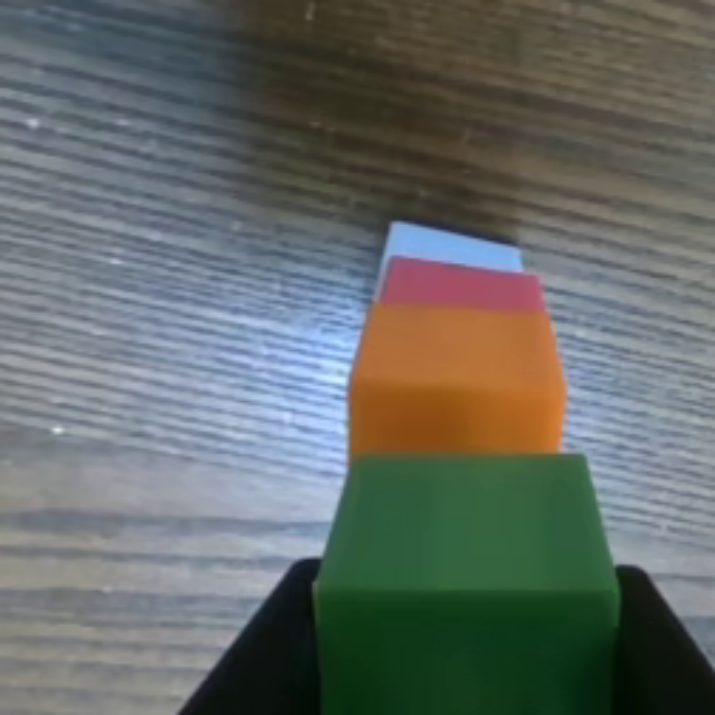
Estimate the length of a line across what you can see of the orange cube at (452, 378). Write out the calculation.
Physical size ~ 2.7 cm
Edge pixels: (353, 378), (563, 378)
Size in pixels = 563 - 353 = 210 px
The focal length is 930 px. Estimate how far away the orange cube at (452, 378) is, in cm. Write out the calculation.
Depth = focal length * physical size / size in pixels = 930 * 2.7 / 210 = 12.0 cm
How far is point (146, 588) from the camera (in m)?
0.212
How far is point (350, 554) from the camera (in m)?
0.088
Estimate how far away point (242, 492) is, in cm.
20.2
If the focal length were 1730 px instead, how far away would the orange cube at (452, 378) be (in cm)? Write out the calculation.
Depth = focal length * physical size / size in pixels = 1730 * 2.7 / 210 = 22.2 cm
